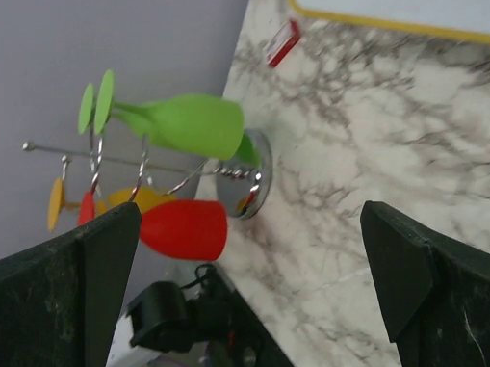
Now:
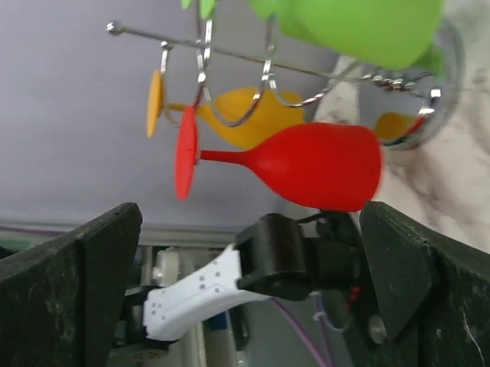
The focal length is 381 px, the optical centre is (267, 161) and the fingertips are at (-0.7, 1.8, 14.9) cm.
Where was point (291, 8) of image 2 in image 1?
[157, 129]
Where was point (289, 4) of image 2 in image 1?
[155, 126]
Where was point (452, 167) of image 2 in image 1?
[275, 219]
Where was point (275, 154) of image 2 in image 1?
[153, 222]
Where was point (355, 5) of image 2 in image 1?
[193, 123]
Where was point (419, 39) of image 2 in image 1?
[235, 140]
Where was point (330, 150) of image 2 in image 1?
[190, 215]
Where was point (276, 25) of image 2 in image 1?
[148, 140]
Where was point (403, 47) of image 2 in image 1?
[228, 146]
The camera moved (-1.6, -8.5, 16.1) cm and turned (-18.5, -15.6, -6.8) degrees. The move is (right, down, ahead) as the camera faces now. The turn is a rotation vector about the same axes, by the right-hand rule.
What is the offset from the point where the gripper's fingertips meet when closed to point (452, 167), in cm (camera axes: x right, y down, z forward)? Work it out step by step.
In image 1: (275, 219)
Lens distortion: small
Without the rotation = (275, 219) rotated by (18.5, 15.6, 6.8) degrees = (383, 101)
Disparity in x = 383 - 452 = -69 px
Pixels from centre = 383 - 267 = 116 px
Depth = (focal length * move right - pixels from centre * move ahead) / disparity = (381 * (-1.6) - 116 * 16.1) / (-69) = (-609.6 - 1867.6) / (-69) = -2477.2 / (-69) = 35.9 cm
Right of the camera ≈ 17.7 cm
Down from the camera ≈ 0.5 cm
Offset = (right, down, depth) - fingertips = (17.7, 0.5, 35.9) - (-0.7, 1.8, 14.9) = (18.4, -1.3, 21.0) cm
Would the fingertips close on that exact spot? no
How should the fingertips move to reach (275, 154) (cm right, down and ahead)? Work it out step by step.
In image 1: (153, 222)
Lens distortion: small
Without the rotation = (153, 222) rotated by (18.5, 15.6, 6.8) degrees = (261, 90)
Disparity in y = 90 - 154 = -64 px
Pixels from centre = 90 - 161 = -71 px
Depth = (focal length * move down - pixels from centre * move ahead) / disparity = (381 * (-8.5) - (-71) * 16.1) / (-64) = (-3238.5 - (-1143.1)) / (-64) = -2095.4 / (-64) = 32.7 cm
Right of the camera = (x - centre x) * depth / focal length = (275 - 267) * 32.7 / 381 = 0.7 cm
Down from the camera = (y - centre y) * depth / focal length = (154 - 161) * 32.7 / 381 = -0.6 cm
Offset = (right, down, depth) - fingertips = (0.7, -0.6, 32.7) - (-0.7, 1.8, 14.9) = (1.4, -2.4, 17.8) cm
Would the fingertips close on that exact spot? no
